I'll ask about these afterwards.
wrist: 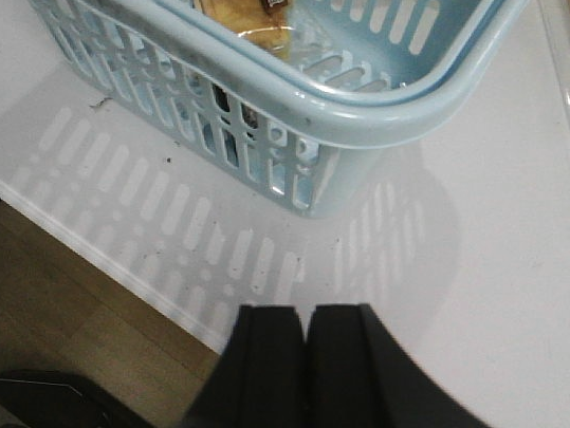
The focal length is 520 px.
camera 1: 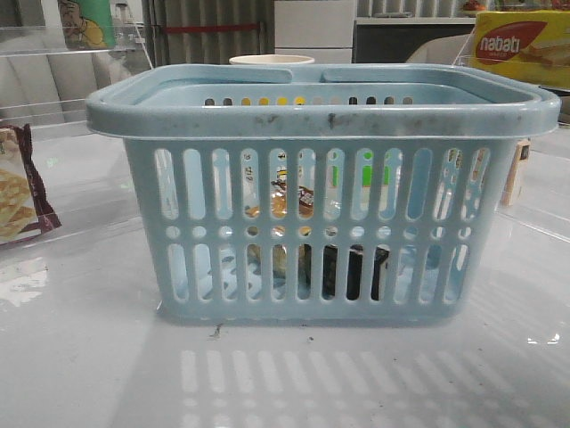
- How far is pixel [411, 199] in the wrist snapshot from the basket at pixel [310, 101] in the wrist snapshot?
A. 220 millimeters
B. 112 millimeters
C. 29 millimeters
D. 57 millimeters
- A
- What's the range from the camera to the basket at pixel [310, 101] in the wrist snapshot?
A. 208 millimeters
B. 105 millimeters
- A
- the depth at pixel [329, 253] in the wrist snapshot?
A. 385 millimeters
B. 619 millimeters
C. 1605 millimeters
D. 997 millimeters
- A
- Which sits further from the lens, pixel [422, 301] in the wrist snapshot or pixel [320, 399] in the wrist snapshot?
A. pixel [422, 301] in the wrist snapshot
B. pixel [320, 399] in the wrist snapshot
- A
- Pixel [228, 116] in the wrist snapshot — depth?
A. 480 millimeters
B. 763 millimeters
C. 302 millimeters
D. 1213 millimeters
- C
